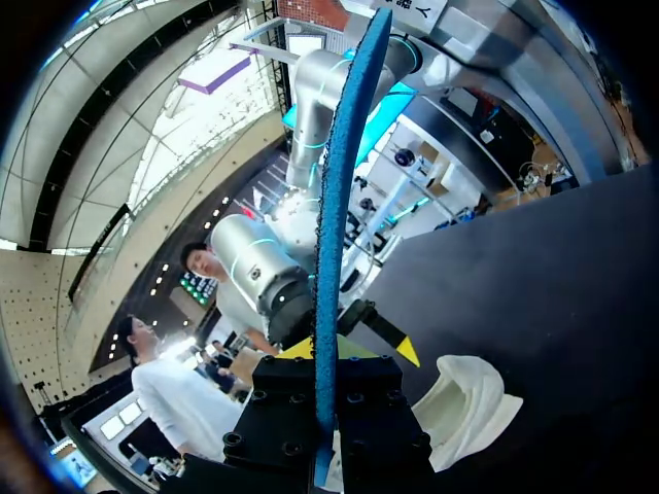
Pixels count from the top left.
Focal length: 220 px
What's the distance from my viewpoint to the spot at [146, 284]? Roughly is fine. 519 centimeters.
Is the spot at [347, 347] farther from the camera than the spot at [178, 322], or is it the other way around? The spot at [178, 322].
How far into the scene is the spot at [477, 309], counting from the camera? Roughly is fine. 31 centimeters.
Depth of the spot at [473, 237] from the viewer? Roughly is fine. 46 centimeters.
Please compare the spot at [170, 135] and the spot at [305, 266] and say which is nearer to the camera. The spot at [305, 266].
